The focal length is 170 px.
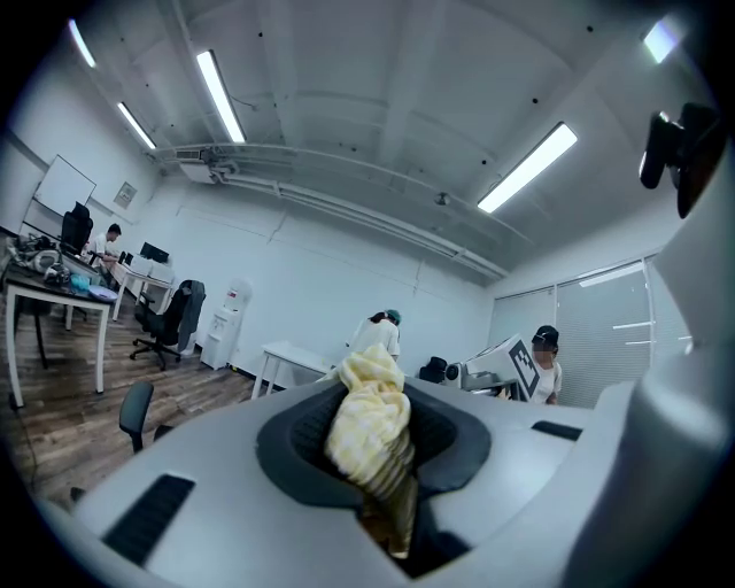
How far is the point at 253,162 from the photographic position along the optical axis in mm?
2090

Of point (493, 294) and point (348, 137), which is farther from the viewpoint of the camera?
point (493, 294)

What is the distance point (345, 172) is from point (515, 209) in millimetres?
2689

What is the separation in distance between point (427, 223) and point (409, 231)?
23.45 inches

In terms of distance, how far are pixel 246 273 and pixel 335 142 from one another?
2408 millimetres

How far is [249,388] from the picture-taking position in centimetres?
179.1

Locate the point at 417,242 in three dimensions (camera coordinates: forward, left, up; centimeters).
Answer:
(235.0, -72.2, 70.3)

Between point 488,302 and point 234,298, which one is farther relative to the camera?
point 488,302

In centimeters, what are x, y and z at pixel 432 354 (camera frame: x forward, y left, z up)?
(244.0, -99.5, -94.1)

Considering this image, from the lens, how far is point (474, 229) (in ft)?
8.556

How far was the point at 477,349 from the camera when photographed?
8.276 feet

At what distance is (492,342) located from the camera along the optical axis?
7.371 ft

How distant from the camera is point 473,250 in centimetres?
266.2

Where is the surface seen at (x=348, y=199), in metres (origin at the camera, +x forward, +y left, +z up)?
(2.513, 0.283, 1.463)

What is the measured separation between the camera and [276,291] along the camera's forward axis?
2.318 metres

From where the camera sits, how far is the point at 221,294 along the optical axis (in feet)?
7.156

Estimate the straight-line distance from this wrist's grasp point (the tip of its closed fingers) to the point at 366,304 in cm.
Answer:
235.7

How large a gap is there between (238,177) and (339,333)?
2.900 metres

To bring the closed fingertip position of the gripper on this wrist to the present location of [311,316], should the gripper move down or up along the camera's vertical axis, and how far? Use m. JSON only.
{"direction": "down", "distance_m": 0.283}

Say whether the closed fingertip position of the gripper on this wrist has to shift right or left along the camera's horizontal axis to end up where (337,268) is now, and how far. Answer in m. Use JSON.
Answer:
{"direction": "left", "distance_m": 0.442}

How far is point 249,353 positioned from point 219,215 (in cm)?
244.5

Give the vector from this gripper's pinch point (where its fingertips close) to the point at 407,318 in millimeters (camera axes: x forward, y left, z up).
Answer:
(2394, -592, -339)

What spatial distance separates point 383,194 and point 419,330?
2.223m

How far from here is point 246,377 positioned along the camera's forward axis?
2.025 metres
